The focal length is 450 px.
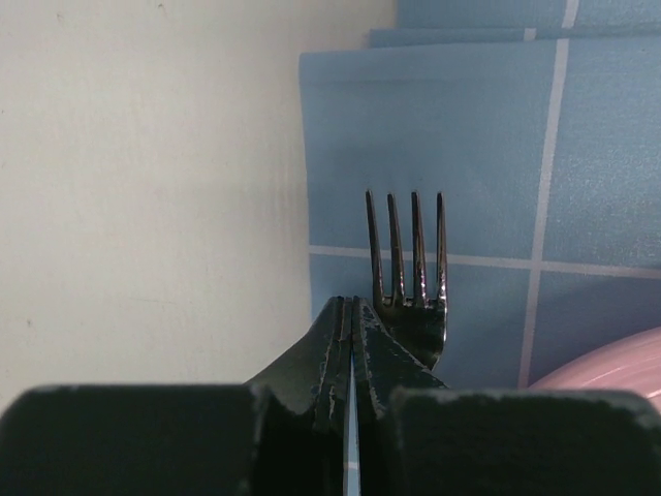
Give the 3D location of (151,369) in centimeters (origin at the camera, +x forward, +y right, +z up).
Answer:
(18.9, -7.2, -4.9)

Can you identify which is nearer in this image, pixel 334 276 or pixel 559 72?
pixel 559 72

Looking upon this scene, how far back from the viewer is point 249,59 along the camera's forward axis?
5.79 inches

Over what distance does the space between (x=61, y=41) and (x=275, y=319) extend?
127mm

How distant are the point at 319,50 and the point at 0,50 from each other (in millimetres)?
130

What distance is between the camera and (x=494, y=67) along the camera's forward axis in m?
0.123

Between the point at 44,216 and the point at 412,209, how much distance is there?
150 mm

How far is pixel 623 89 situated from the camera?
114 millimetres

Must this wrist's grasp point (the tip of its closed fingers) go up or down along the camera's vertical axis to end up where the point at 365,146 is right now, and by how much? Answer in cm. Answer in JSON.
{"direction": "up", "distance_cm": 4.2}

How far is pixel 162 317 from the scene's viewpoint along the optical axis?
181 millimetres

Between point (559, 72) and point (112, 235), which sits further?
point (112, 235)

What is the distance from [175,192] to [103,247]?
4.2 centimetres

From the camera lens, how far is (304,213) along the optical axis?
153 millimetres

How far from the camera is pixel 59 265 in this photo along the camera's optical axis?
0.192 m

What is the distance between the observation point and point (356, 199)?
14.5 cm

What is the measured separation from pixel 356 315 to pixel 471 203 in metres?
0.050

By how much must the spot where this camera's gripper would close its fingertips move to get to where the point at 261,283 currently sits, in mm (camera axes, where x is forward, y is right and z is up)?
(15, -37, -3)

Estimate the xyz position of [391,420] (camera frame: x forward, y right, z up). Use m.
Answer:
(0.037, 0.005, -0.014)

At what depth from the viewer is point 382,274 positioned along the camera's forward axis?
0.148 meters

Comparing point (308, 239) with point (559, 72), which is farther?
point (308, 239)

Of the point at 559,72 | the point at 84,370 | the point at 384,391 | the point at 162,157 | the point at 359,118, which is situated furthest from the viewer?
the point at 84,370

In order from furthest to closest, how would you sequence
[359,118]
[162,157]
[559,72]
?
[162,157] > [359,118] > [559,72]

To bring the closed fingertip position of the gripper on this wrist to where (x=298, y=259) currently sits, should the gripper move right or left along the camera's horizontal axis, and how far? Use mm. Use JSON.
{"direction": "left", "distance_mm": 23}

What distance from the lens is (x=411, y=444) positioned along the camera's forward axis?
0.031 m

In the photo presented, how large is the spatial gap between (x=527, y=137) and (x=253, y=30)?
0.092 m

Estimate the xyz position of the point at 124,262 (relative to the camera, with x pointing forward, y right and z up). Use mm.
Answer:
(181, -80, -5)

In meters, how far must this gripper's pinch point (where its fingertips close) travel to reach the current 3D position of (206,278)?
0.063
